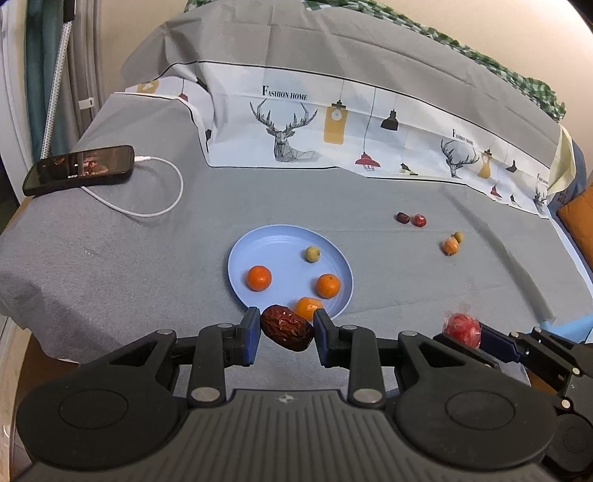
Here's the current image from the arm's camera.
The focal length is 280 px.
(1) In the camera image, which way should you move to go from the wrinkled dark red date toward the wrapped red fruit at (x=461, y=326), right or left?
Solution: right
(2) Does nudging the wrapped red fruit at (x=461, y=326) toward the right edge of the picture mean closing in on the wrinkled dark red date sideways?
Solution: no
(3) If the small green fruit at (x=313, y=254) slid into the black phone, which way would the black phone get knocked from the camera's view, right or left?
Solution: left
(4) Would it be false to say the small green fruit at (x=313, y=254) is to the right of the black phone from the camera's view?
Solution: no
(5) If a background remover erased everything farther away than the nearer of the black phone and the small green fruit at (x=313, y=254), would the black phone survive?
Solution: yes
